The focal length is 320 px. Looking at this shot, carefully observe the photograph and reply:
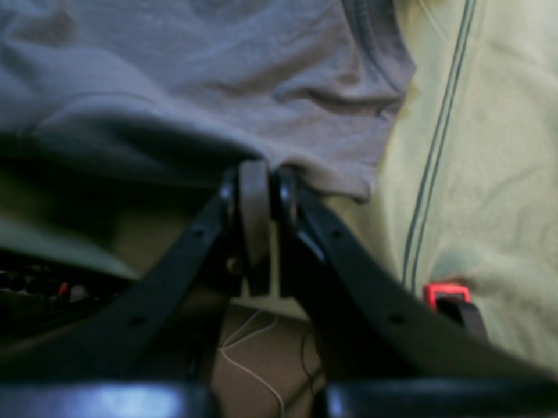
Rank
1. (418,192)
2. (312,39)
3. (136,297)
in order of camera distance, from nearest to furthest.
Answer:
1. (136,297)
2. (312,39)
3. (418,192)

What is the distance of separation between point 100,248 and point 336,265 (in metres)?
0.190

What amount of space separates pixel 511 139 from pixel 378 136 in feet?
0.434

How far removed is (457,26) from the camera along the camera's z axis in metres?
0.274

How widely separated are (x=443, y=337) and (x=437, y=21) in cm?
30.2

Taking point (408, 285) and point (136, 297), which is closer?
point (136, 297)

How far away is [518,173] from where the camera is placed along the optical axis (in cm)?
25.5

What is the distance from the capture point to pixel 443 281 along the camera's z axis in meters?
0.230

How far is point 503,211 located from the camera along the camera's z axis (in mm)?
247

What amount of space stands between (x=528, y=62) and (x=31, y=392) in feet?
1.219

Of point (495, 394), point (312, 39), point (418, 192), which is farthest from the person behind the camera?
point (418, 192)

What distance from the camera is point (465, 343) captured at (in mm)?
54

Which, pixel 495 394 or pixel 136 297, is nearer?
pixel 495 394

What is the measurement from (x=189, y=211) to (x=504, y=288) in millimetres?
230

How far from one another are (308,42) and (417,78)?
0.375ft

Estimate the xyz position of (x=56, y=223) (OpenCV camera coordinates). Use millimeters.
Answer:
(-149, 10, 207)

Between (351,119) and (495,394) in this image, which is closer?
(495,394)

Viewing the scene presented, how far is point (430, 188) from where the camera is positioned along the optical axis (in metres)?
0.243

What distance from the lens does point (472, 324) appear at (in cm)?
20.2

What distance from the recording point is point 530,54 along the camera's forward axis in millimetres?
278

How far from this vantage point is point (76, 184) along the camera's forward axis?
0.206 meters

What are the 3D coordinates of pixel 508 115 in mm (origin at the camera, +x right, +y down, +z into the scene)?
(186, -76, 264)

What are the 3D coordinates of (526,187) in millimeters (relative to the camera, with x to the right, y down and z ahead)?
(193, -17, 254)
